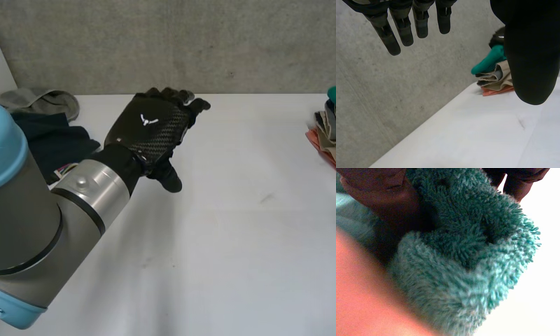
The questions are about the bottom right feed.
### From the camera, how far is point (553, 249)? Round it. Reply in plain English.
It's about 0.49 m away.

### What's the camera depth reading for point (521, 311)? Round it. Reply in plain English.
Roughly 0.46 m.

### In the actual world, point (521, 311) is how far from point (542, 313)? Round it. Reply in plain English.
0.07 m

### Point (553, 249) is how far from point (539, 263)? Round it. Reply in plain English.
They're about 0.07 m apart.

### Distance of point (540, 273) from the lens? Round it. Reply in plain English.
It's 0.48 m away.

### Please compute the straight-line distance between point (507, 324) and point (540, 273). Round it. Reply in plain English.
It's about 0.21 m.

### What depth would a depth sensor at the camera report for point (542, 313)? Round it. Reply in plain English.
Roughly 0.46 m.

